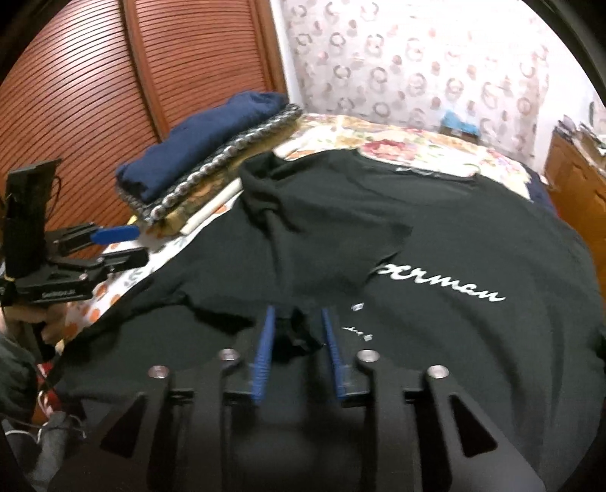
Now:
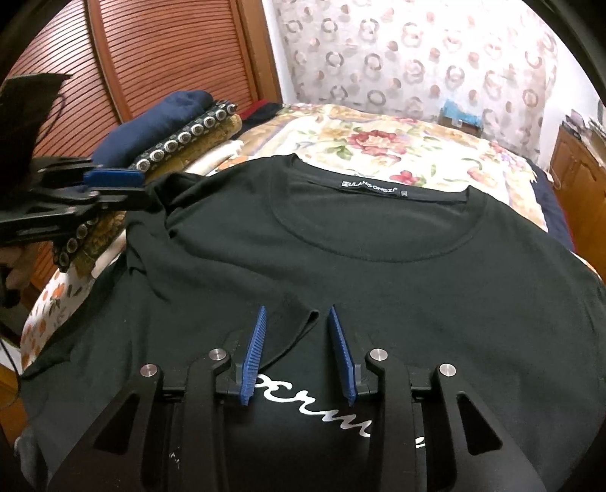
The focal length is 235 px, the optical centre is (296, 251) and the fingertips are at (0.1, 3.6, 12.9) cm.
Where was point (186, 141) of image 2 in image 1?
[272, 130]
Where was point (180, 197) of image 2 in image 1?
[277, 170]
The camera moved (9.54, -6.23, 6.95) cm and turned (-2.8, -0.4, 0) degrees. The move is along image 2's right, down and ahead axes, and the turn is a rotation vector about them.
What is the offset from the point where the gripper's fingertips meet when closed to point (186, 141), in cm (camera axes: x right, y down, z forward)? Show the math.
Match in image 1: (272, 130)
Lens distortion: too large to triangulate
Depth by eye ≈ 23.3 cm
Right of the camera ≈ -12.9 cm
Down from the camera ≈ -13.0 cm
Offset = (right, down, depth) - fingertips = (-12.9, -13.0, 23.3) - (0.1, 3.6, 12.9) = (-13.0, -16.6, 10.4) cm
Between the fingers? no
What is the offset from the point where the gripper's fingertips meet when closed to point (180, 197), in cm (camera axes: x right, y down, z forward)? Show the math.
Match in image 1: (277, 170)
Lens distortion: too large to triangulate
Depth by eye ≈ 21.2 cm
Right of the camera ≈ -11.6 cm
Down from the camera ≈ -5.4 cm
Offset = (right, down, depth) - fingertips = (-11.6, -5.4, 21.2) - (0.1, 3.6, 12.9) = (-11.7, -9.0, 8.3) cm
Between the fingers? no
